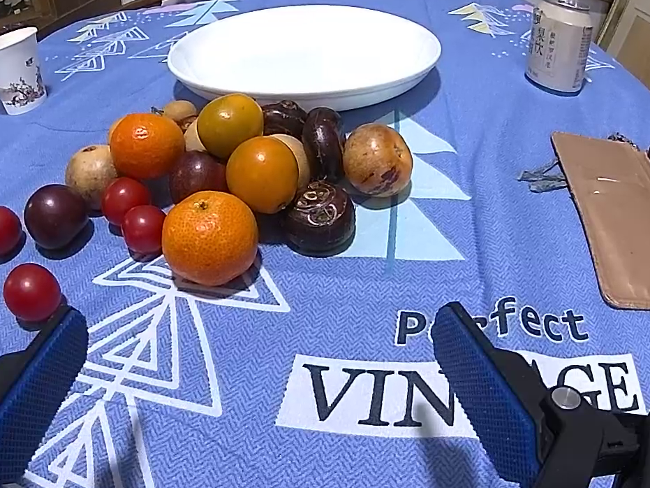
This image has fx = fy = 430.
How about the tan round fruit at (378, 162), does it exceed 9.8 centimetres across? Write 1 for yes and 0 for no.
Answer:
0
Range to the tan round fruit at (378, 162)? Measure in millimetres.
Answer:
229 millimetres
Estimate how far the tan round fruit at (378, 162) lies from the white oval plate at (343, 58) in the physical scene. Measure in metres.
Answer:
0.220 metres
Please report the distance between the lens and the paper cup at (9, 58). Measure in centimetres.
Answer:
38.2 centimetres
